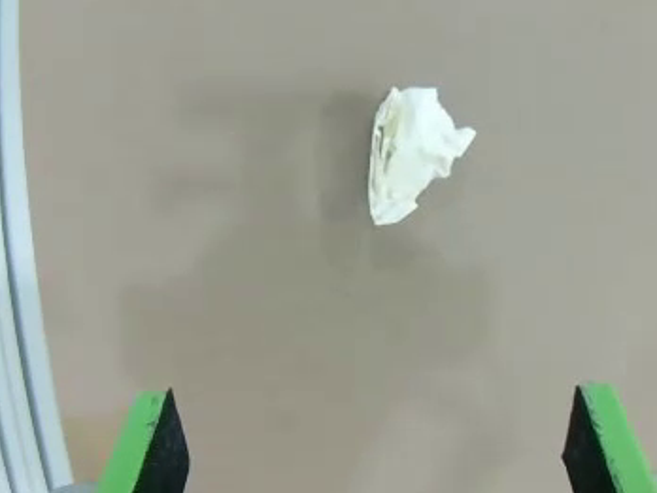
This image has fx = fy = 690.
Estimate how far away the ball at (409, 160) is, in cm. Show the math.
Real span ≈ 3.4 cm
Opposite edges: (374, 125), (432, 182)
Span in the image = √((432 - 374)² + (182 - 125)²) = 81 px
Depth = focal length · real span / span in the image = 690 · 3.4 / 81 = 29.0 cm
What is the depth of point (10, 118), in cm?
40.1
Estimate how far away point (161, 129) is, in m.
0.28
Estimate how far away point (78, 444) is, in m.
0.28
